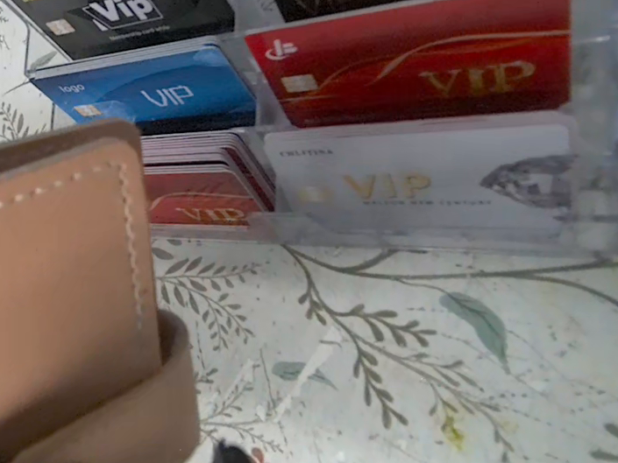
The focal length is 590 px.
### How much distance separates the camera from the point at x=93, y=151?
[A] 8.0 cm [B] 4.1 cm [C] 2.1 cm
A

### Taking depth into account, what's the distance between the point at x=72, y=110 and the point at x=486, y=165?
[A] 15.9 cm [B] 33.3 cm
A

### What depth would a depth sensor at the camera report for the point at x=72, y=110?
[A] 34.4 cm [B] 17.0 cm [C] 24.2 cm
C

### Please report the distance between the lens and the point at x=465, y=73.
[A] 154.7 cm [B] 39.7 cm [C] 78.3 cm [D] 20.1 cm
D

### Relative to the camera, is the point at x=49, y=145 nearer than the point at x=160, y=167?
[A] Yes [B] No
A

